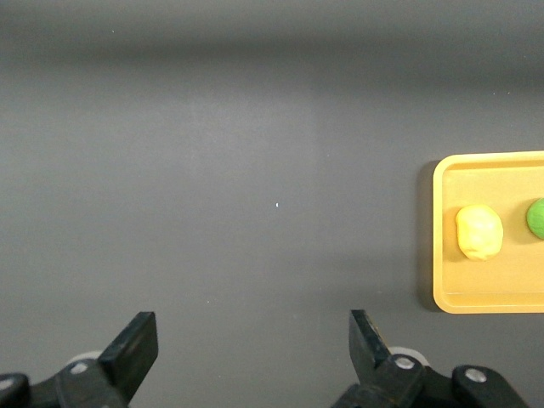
- What's the z-distance of the point at (59, 291) from the camera? Answer in a sentence.
- The point at (59, 291) sits 0.625 m from the camera.
- what is distance of the point at (51, 166) to the camera
Answer in a sentence.
- Looking through the camera, the point at (51, 166) is about 0.604 m away.
- What's the distance to the point at (317, 253) from the camera position? Answer in a sentence.
- In camera coordinates, the point at (317, 253) has a depth of 0.585 m.
- How far back from the lens is the point at (61, 134)? Answer in a sentence.
- The distance between the lens and the point at (61, 134) is 0.598 m.
- what is distance of the point at (210, 331) to the camera
Answer in a sentence.
- By my estimate, the point at (210, 331) is 0.611 m from the camera.
- Give the depth of the point at (432, 181) relative to the camera. Answer in a sentence.
- The depth of the point at (432, 181) is 0.560 m.
